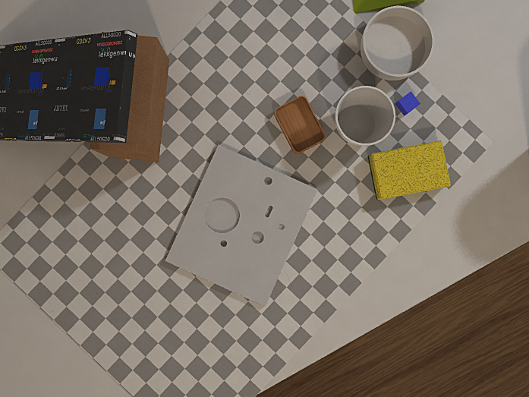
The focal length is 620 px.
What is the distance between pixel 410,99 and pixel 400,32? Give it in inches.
3.7 inches
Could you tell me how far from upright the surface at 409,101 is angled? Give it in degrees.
90°
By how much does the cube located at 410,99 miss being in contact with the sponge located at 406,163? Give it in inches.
1.7 inches
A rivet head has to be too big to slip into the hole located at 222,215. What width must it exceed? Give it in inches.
1.8 inches
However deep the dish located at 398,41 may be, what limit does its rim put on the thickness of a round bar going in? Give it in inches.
3.4 inches
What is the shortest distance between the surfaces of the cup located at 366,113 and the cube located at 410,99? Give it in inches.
1.2 inches
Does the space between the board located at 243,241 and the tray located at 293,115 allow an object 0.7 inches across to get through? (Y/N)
Y
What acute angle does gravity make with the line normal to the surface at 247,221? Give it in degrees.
0°
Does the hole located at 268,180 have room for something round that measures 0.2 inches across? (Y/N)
Y
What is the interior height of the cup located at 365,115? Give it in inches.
2.6 inches
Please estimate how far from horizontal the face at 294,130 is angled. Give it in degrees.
0°
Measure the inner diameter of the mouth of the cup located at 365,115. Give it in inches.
2.7 inches
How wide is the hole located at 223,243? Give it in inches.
0.3 inches
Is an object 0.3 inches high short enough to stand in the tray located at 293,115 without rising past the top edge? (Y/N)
Y
